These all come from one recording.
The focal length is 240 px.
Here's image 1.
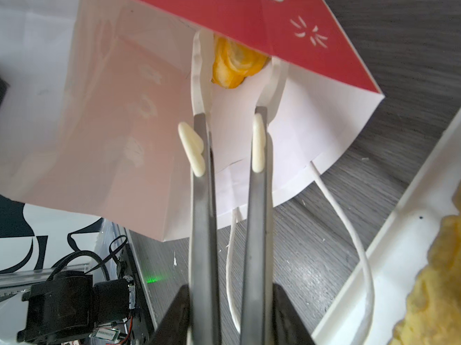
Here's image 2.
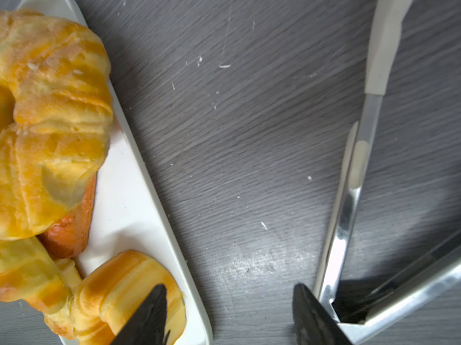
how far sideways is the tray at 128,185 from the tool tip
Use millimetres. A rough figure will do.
For the tray at 128,185: 82 millimeters left.

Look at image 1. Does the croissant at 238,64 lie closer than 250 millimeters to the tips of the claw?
Yes

